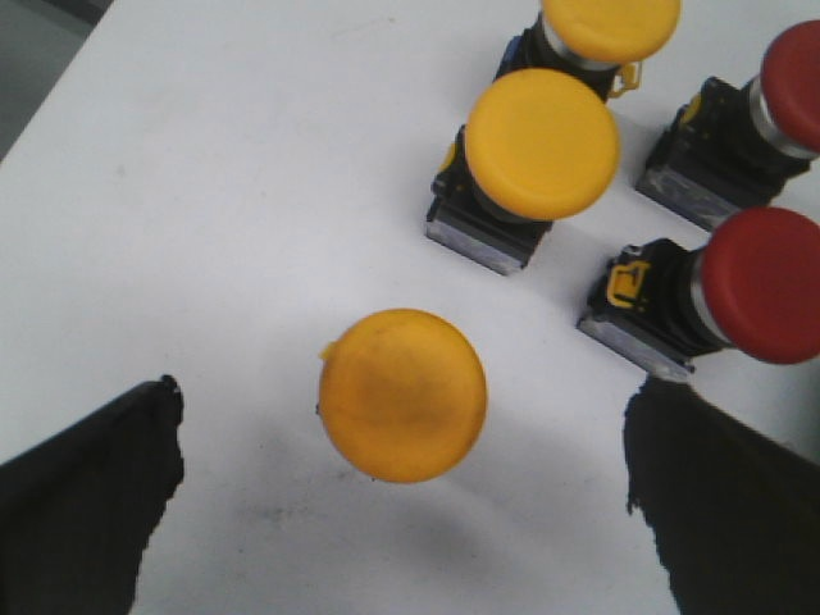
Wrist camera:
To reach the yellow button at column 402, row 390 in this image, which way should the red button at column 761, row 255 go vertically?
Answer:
Down
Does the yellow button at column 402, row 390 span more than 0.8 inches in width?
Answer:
Yes
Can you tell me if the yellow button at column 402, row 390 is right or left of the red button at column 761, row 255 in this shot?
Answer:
Left
